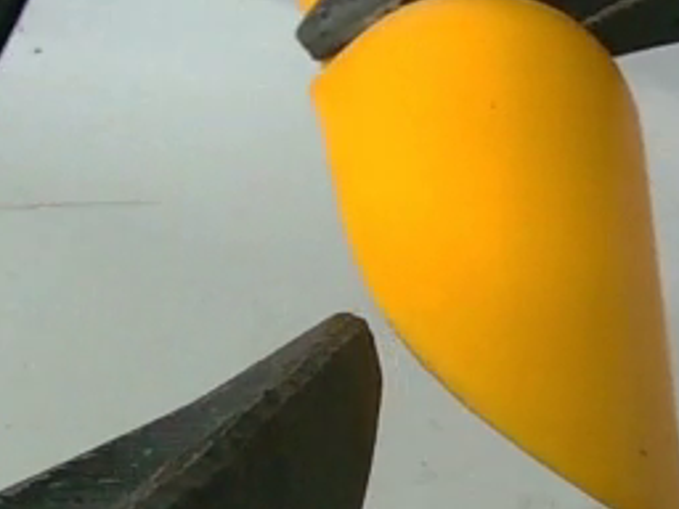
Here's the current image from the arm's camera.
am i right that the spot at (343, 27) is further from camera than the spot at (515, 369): yes
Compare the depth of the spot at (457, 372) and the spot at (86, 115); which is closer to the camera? the spot at (457, 372)
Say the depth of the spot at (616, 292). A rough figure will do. 164 mm
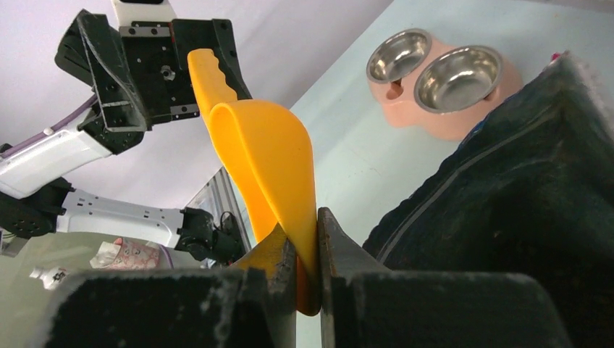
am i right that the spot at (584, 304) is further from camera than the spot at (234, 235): no
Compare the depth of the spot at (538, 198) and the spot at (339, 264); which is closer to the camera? the spot at (339, 264)
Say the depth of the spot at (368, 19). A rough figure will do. 846 mm
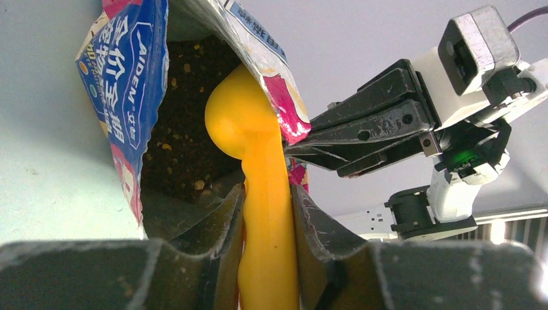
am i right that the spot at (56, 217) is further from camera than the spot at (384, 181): no
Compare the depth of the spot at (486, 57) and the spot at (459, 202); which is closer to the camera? the spot at (486, 57)
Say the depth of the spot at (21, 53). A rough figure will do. 222 mm
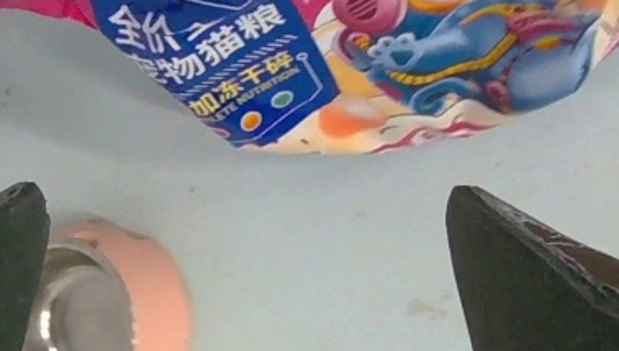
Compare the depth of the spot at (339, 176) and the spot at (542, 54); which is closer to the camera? the spot at (542, 54)
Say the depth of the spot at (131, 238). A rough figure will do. 534 mm
